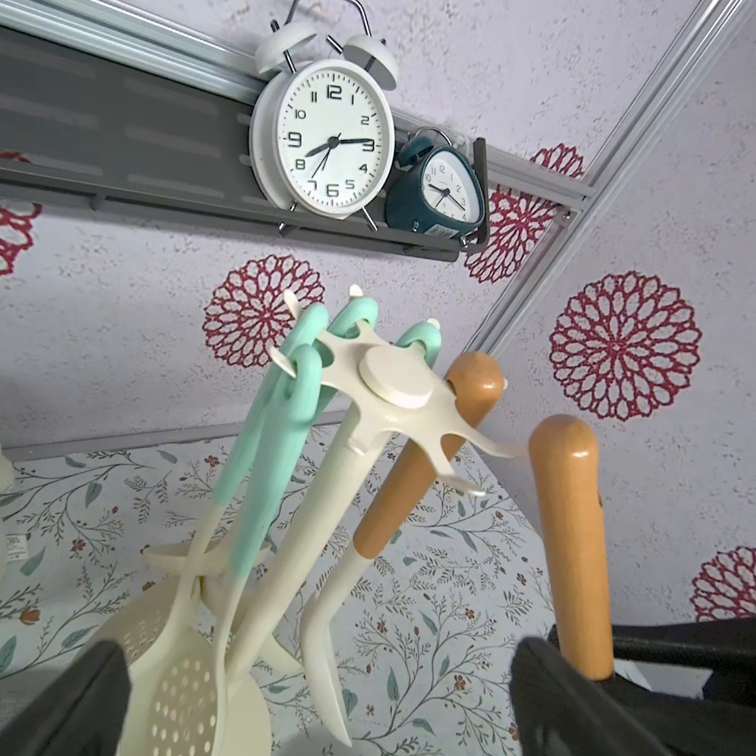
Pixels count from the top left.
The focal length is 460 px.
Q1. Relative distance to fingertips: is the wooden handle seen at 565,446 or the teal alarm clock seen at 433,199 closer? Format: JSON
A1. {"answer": "wooden handle"}

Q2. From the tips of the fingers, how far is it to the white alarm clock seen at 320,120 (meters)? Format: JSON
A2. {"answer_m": 0.349}

